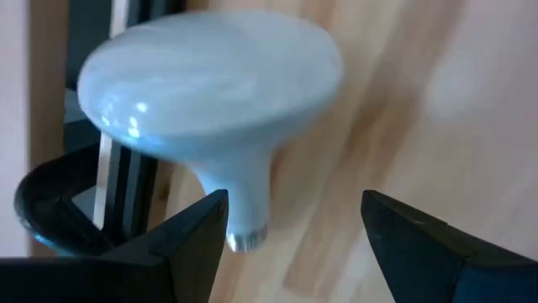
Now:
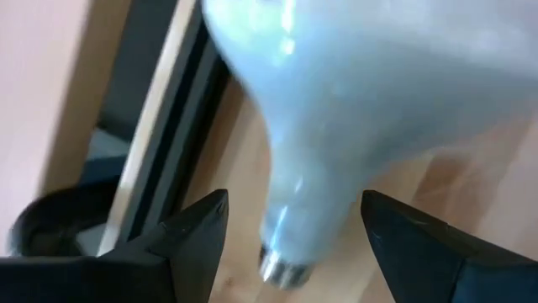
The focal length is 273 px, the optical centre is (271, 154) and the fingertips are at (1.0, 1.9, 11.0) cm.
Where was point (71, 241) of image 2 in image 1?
[68, 204]
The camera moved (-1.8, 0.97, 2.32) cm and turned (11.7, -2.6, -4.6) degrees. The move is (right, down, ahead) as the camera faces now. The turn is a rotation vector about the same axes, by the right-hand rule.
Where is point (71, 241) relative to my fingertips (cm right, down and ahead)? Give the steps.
Same point in image 1: (68, 204)
Lens distortion: small
Corrected for the turn = (68, 204) rotated by (-11.7, 2.6, 4.6) degrees = (71, 245)
Shift in y = 245 - 241 = 4 px, too small to triangulate
Depth: about 14.5 cm
Right of the camera = (x - centre x) * depth / focal length = (71 - 271) * 14.5 / 273 = -10.6 cm
Down from the camera = (y - centre y) * depth / focal length = (241 - 154) * 14.5 / 273 = 4.6 cm
From the fingertips = (right, down, depth) - fingertips = (-10.6, 4.6, 14.5) - (1.0, 1.9, 11.0) = (-11.6, 2.7, 3.5) cm
Would the fingertips close on that exact spot? no
